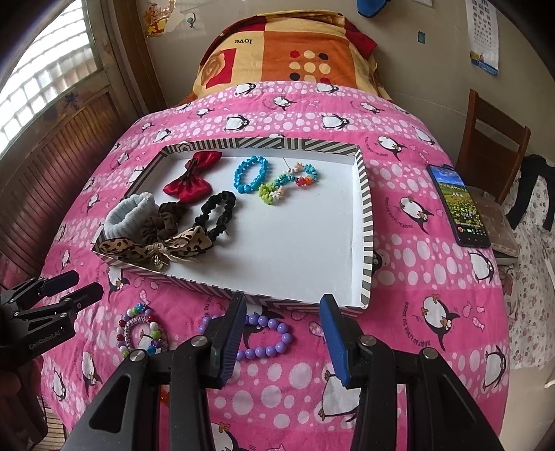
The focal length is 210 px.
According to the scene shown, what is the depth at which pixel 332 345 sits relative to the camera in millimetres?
87

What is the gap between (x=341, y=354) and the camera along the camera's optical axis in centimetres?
7.2

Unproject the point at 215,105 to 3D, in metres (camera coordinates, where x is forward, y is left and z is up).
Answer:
(0.427, 0.159, 0.348)

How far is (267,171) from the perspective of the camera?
296mm

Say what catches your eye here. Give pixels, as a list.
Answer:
- purple bead bracelet [267,340]

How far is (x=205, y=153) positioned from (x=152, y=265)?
19.6cm

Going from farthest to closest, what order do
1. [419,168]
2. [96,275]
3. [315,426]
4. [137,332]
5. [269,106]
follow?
[269,106], [419,168], [96,275], [137,332], [315,426]

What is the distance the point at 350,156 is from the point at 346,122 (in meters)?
0.12

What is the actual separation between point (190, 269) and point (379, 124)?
406 mm

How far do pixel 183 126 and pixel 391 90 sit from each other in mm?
720

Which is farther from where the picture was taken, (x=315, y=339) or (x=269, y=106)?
(x=269, y=106)

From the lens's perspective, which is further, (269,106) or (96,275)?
(269,106)

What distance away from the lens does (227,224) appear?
25.0 cm

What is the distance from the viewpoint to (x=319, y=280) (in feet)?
0.67

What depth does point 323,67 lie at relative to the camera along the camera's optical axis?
1.334ft

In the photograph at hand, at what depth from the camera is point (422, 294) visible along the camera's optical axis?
0.18 metres

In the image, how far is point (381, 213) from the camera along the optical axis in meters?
0.24

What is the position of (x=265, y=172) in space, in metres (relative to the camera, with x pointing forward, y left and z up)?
(0.285, 0.020, 0.104)
